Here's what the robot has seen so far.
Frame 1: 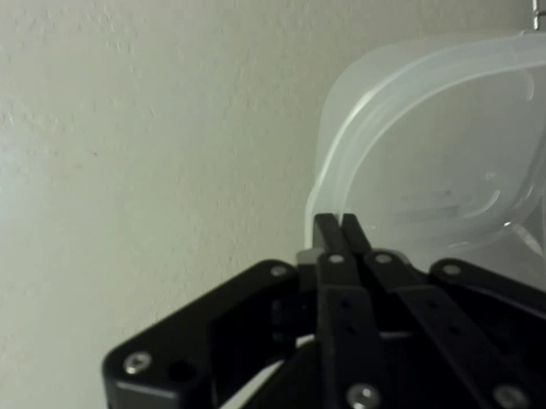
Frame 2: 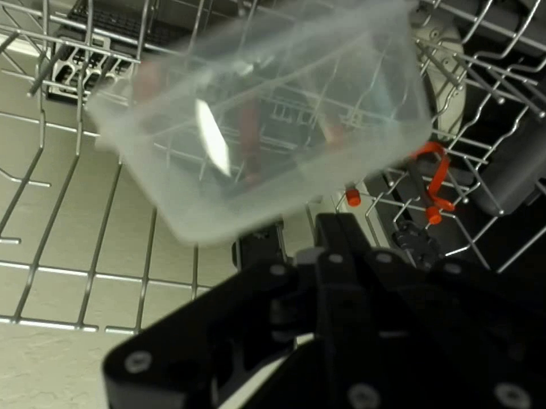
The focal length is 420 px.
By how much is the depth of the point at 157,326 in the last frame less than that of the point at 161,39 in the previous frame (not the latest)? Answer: 10.3 in
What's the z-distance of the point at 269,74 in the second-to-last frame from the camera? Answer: 15.7 in
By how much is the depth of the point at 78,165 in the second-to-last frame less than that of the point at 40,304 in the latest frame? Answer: 3.4 in
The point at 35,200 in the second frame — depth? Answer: 19.7 in
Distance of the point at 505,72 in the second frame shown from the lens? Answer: 15.5 in
